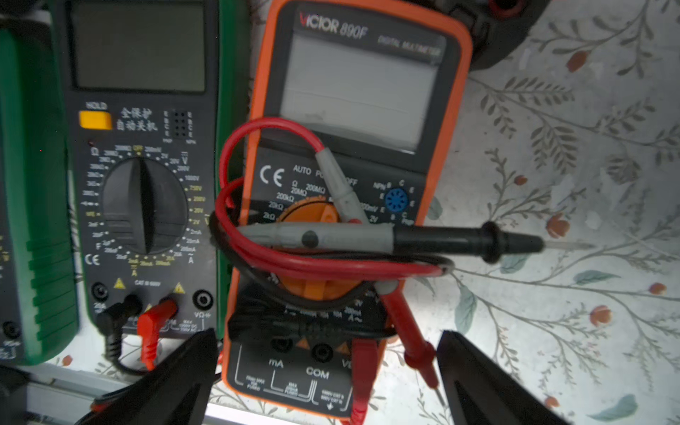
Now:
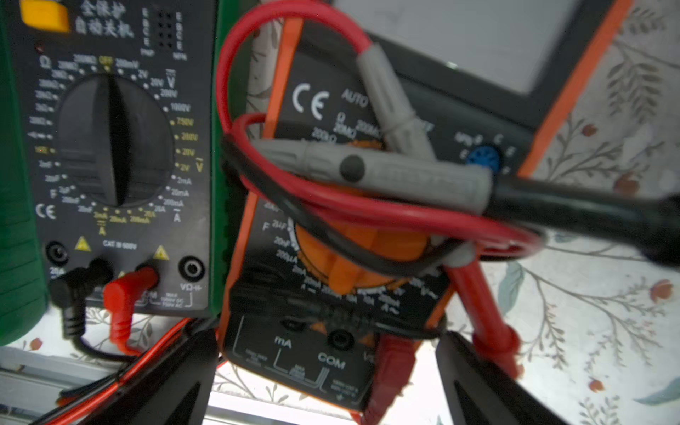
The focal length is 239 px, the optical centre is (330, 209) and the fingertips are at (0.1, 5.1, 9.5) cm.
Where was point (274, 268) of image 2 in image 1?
[261, 300]
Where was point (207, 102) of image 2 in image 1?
[211, 173]
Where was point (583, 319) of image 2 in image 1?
[533, 341]
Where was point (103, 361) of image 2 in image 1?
[131, 376]
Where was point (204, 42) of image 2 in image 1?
[208, 130]
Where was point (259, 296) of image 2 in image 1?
[251, 324]
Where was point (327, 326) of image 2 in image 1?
[308, 341]
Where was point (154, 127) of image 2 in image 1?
[173, 193]
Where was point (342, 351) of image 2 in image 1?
[325, 362]
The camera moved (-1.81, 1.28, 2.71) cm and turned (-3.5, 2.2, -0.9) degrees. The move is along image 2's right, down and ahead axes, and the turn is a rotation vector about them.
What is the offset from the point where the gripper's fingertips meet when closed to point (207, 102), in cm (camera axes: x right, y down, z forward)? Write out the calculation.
In image 1: (211, 173)
Lens distortion: small
Without the rotation = (211, 173) rotated by (3.5, -2.2, 0.9) degrees = (199, 155)
Shift in y = 155 - 102 = 53 px
Pixels from centre = 155 - 209 = -54 px
Depth = (focal length * move down - pixels from centre * move ahead) / shift = (239 * 1.28 - (-54) * 2.71) / 53 = (305.92 - (-146.34)) / 53 = 452.26 / 53 = 8.5 cm
Right of the camera ~ -4.4 cm
Down from the camera ~ -3.6 cm
Offset = (right, down, depth) - fingertips = (-4.4, -3.6, 8.5) - (0.1, 5.1, 9.5) = (-4.5, -8.7, -1.0) cm
Between the fingers? no
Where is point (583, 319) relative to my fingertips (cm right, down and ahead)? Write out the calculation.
In image 1: (533, 341)
Lens distortion: small
Without the rotation = (533, 341) rotated by (3.5, -2.2, 0.9) degrees = (510, 322)
Shift in x = 510 - 583 = -73 px
Pixels from centre = 510 - 330 = 180 px
Depth = (focal length * move right - pixels from centre * move ahead) / shift = (239 * (-1.81) - 180 * 2.71) / (-73) = (-432.59 - 487.8) / (-73) = -920.39 / (-73) = 12.6 cm
Right of the camera ~ 13.4 cm
Down from the camera ~ 5.4 cm
Offset = (right, down, depth) - fingertips = (13.4, 5.4, 12.6) - (0.1, 5.1, 9.5) = (13.3, 0.3, 3.1) cm
Between the fingers? no
